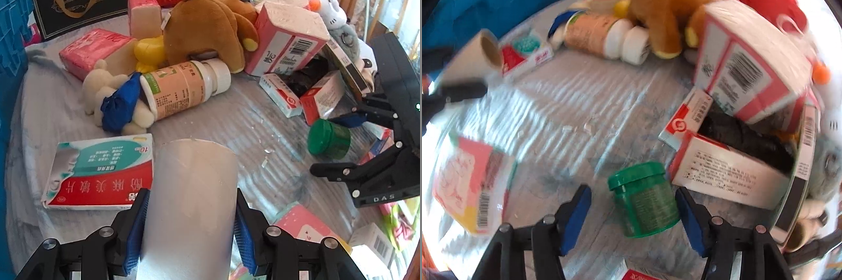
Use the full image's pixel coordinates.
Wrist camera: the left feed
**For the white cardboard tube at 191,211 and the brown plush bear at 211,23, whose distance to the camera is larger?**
The brown plush bear.

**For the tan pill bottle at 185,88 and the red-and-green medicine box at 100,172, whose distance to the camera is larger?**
The tan pill bottle.

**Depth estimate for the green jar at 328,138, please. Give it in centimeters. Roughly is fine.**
About 18 cm.

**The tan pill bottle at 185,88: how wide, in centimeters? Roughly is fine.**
About 5 cm.

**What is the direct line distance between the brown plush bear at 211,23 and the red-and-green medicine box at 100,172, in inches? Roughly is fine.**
About 7 in.

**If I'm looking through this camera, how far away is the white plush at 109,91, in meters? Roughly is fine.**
About 0.20 m.

